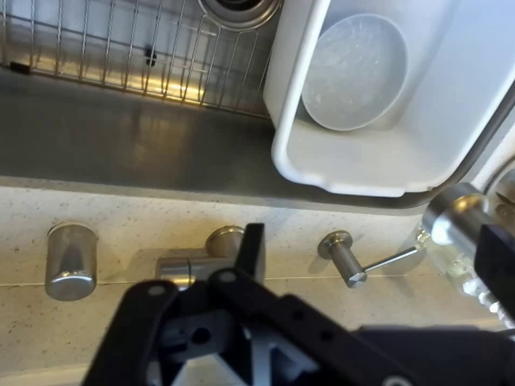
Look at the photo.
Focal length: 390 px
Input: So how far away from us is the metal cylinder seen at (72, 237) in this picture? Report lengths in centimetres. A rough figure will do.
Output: 38 cm
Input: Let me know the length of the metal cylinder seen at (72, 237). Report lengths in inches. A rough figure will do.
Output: 3 in
